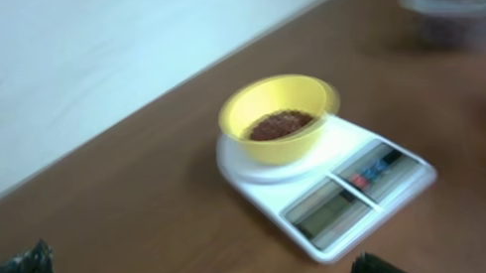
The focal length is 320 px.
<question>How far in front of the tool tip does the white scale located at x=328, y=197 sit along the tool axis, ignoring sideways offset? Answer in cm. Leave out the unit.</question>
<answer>20.2</answer>
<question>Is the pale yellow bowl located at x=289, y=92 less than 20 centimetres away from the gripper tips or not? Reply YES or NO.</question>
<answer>NO.</answer>
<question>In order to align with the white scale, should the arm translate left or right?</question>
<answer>right</answer>
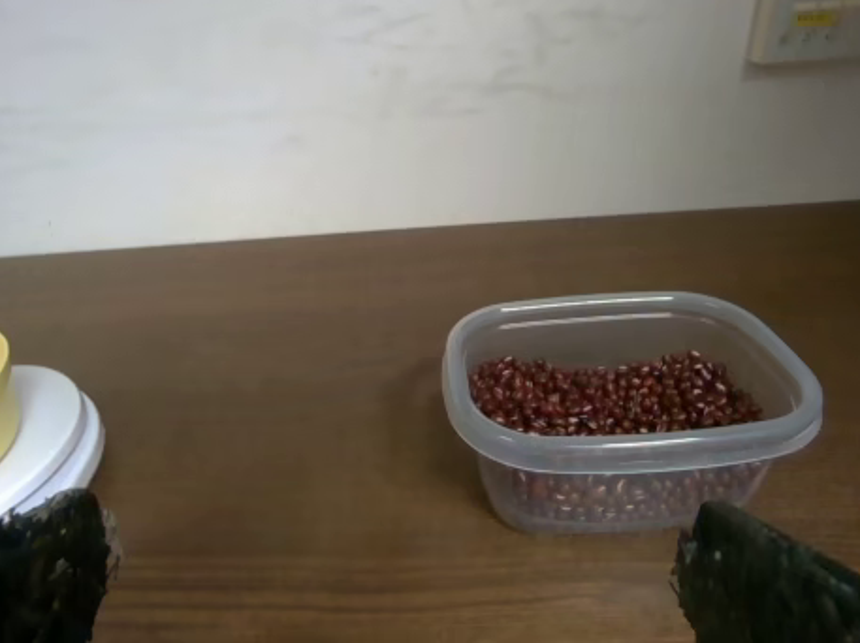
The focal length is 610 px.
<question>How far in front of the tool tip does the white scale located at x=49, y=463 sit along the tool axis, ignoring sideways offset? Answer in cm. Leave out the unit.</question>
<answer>17.4</answer>
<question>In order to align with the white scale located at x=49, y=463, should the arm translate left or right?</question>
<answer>left</answer>
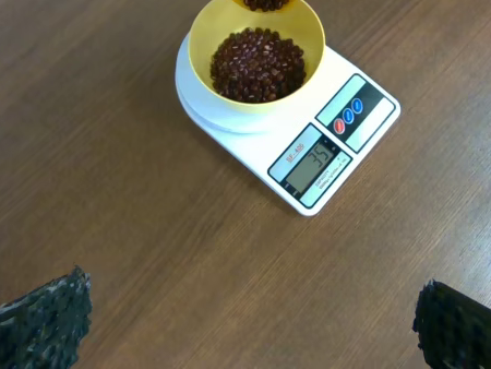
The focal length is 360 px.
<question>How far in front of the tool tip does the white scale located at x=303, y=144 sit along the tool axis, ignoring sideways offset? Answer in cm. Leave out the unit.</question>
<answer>25.4</answer>
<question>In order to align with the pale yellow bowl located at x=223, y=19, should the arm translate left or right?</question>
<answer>left</answer>
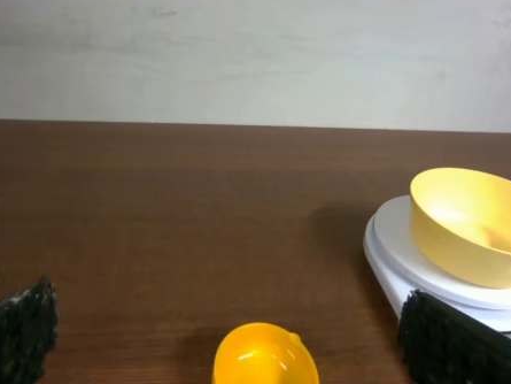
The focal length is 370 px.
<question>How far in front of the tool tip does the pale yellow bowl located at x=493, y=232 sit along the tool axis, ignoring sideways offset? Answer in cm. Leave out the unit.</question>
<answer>21.0</answer>
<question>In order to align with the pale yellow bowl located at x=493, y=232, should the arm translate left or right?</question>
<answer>right</answer>
